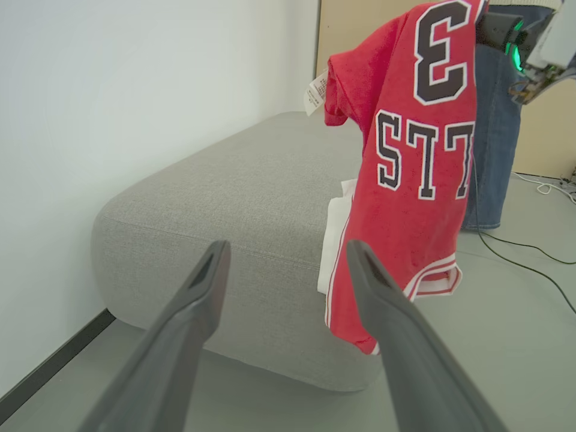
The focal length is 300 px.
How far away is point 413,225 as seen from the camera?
0.838 ft

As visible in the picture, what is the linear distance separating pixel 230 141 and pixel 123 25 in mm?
335

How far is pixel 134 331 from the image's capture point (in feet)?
2.179

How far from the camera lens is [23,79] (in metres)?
0.420

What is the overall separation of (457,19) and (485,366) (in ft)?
2.189

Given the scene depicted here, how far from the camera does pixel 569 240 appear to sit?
40.36 inches

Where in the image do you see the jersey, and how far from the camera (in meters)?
(421, 180), 0.249 meters

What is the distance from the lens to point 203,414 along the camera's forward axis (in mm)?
525

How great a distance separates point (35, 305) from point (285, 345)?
46.3cm

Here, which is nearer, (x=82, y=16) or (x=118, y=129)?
(x=82, y=16)

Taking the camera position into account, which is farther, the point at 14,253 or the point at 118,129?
the point at 118,129

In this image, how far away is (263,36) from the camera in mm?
1039

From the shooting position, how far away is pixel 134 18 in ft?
1.846

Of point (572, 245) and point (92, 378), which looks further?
point (572, 245)

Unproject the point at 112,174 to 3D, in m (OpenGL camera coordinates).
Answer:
(-0.371, 0.087, -0.614)

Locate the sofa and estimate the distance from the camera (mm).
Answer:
(246, 180), 541 mm

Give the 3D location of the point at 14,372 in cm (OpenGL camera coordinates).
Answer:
(-48.9, -28.1, -50.5)

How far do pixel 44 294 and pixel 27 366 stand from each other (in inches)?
5.44

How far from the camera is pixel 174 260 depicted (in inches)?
17.71
